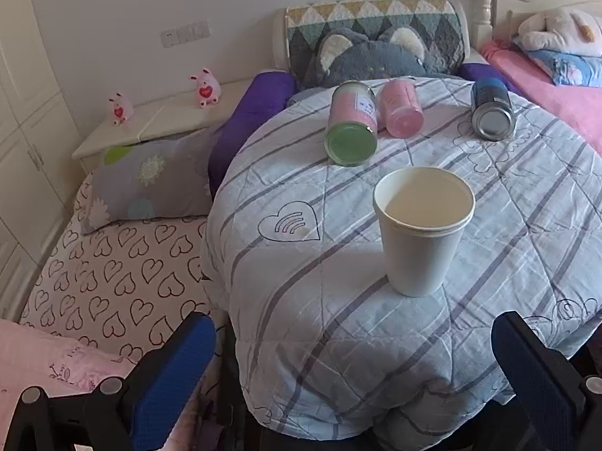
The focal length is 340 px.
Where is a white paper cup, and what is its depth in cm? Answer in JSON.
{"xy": [422, 229], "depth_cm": 21.2}
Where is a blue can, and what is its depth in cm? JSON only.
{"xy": [491, 108], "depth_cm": 41.5}
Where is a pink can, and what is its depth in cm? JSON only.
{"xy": [401, 108], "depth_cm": 43.1}
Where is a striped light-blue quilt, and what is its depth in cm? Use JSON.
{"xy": [521, 208], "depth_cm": 34.2}
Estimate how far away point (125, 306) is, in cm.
78.5
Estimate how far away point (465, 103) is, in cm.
53.5
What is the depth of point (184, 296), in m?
0.803
